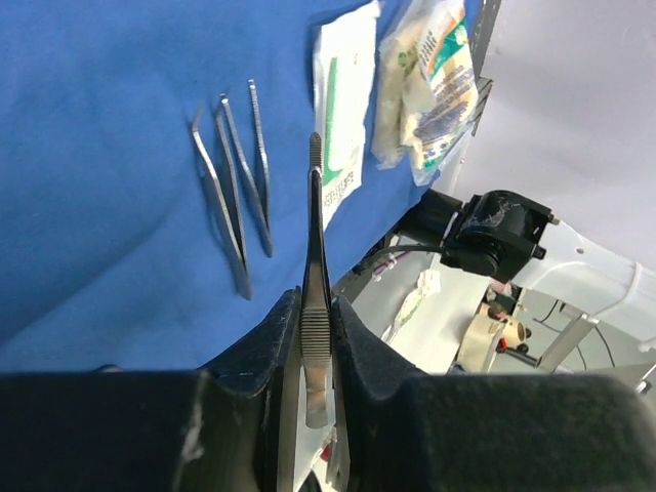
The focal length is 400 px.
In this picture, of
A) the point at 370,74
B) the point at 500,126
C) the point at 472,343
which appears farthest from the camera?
the point at 472,343

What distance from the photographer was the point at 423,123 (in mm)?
278

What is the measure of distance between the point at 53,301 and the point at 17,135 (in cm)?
5.5

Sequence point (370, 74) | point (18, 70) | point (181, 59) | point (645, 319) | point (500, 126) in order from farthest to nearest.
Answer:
point (500, 126) > point (645, 319) > point (370, 74) > point (181, 59) > point (18, 70)

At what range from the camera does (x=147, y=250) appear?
0.506 feet

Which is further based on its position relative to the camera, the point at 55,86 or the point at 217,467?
the point at 55,86

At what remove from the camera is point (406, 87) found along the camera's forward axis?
257 mm

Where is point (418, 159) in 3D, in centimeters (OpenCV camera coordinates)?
(7.0, -6.4, 28.8)

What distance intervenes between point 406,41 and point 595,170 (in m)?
0.521

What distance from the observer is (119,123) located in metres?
0.122

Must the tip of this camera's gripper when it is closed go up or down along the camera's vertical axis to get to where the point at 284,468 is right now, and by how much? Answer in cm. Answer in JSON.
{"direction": "down", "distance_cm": 1.8}

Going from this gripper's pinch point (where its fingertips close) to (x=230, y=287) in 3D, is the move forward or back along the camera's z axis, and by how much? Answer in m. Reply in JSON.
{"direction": "forward", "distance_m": 0.068}

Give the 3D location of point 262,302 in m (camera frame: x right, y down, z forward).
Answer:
(-0.036, 0.034, 0.255)

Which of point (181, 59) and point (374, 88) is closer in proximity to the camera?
point (181, 59)

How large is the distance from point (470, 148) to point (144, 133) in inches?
26.07

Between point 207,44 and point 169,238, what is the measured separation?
0.243 feet

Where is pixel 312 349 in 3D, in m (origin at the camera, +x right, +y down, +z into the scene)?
(-0.003, 0.032, 0.127)

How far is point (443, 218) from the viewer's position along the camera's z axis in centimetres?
43.2

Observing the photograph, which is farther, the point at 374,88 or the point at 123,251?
the point at 374,88

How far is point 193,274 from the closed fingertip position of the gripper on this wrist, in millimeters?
68

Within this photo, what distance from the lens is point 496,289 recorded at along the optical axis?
3.074 meters

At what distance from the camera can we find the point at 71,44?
10.1cm

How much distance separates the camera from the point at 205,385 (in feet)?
0.111

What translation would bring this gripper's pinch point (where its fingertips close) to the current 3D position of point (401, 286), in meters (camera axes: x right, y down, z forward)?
(0.151, 0.051, 0.593)

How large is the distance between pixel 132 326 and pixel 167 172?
66 mm

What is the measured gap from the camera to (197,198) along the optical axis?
0.546 ft

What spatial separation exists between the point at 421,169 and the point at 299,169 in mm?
108
